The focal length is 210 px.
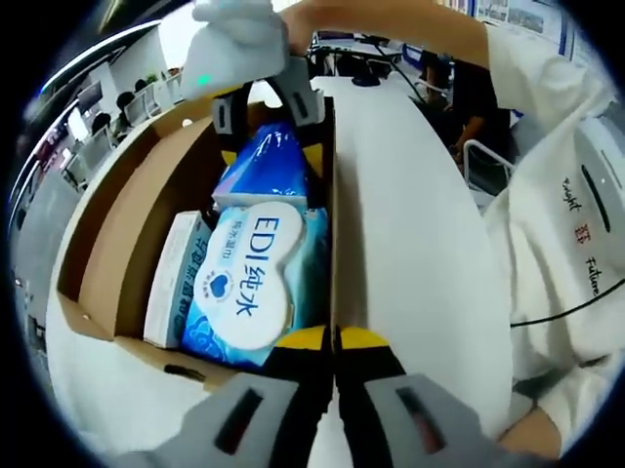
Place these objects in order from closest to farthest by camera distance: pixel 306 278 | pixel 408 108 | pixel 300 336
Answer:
pixel 300 336
pixel 306 278
pixel 408 108

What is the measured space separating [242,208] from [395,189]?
18.4cm

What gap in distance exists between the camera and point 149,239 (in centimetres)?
12.6

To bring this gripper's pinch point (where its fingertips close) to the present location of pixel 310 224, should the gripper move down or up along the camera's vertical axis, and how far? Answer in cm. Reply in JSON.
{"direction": "up", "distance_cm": 6.1}

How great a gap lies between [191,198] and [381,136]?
302 millimetres

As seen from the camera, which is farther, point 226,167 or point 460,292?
point 226,167

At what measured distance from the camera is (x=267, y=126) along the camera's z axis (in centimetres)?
22.7

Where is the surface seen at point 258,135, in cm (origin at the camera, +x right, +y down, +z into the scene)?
(-8.1, -12.5, 21.6)

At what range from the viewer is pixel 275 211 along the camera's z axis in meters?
0.157

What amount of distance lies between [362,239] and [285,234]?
0.312ft

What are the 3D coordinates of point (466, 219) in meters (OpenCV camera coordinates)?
(0.184, -0.025, 0.226)

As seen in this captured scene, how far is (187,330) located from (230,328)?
4.6 centimetres

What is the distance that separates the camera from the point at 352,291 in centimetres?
18.5

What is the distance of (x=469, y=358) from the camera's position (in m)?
0.142

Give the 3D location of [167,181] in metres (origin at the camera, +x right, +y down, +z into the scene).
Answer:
(-0.146, -0.053, 0.144)

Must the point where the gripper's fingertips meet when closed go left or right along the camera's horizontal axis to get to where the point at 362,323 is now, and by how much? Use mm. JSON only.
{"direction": "right", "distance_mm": 35}

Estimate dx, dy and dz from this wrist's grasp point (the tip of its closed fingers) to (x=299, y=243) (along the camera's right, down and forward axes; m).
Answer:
(-0.016, -0.047, 0.021)

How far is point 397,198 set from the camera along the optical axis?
0.793ft

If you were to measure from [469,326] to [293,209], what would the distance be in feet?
0.670

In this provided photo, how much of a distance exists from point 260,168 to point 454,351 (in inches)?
10.24

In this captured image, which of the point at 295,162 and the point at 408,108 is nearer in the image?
the point at 295,162

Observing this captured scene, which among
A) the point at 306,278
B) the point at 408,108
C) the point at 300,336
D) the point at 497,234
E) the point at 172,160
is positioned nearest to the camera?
the point at 300,336

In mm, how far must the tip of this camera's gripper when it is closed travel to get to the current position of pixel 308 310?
13

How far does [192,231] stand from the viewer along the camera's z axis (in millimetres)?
147

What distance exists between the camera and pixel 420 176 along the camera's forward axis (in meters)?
0.264

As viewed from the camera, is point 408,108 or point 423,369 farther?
point 408,108

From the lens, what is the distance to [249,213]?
15.7 cm
